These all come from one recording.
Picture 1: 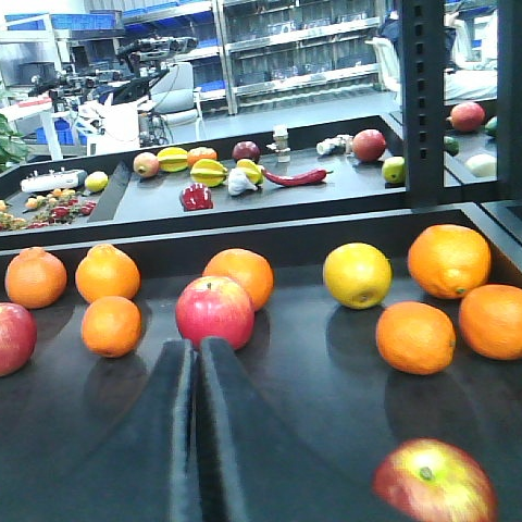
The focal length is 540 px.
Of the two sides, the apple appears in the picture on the right.
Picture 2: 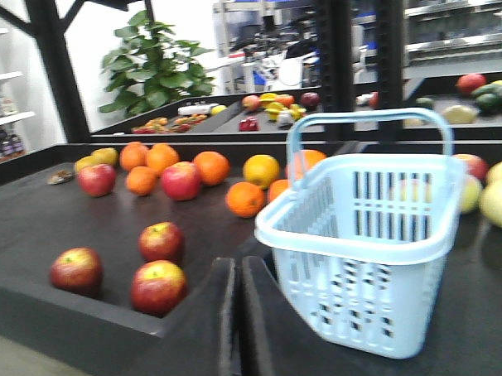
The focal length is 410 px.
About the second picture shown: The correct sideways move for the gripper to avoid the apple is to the right.
